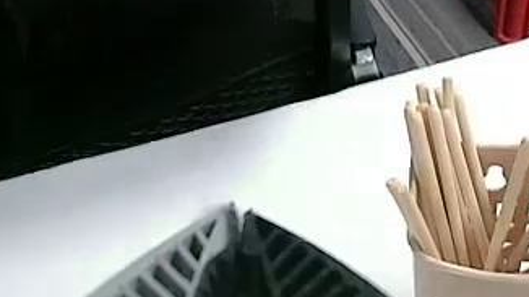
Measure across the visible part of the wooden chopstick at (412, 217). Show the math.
True span: about 3.6 cm
Endpoints: (393, 179), (432, 256)
Span in the image = sqrt((432 - 393)^2 + (256 - 179)^2) = 86 px
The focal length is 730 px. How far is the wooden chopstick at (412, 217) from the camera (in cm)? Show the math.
Depth = focal length * true span / span in the image = 730 * 3.6 / 86 = 30.6 cm
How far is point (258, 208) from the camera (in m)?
0.53
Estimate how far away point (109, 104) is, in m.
0.85
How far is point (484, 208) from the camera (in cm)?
34.1
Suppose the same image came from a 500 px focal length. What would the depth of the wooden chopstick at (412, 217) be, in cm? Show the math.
Depth = focal length * true span / span in the image = 500 * 3.6 / 86 = 20.9 cm
